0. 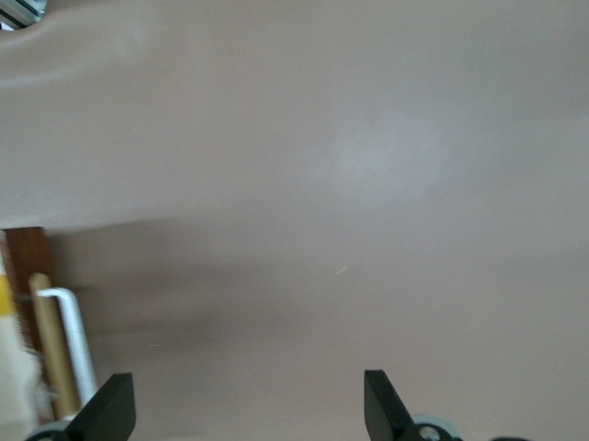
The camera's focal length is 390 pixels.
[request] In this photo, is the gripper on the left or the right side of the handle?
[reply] right
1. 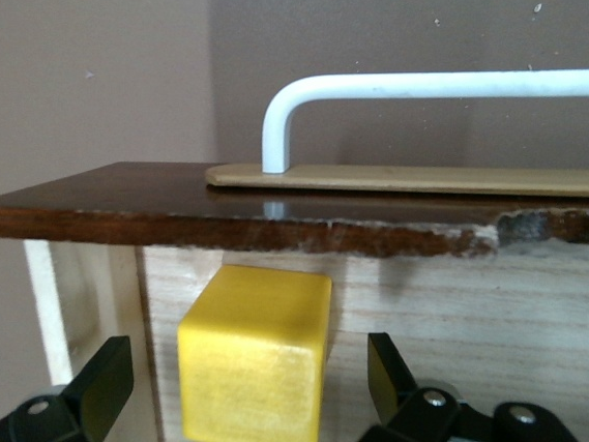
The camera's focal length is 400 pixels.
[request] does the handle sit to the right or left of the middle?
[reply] right
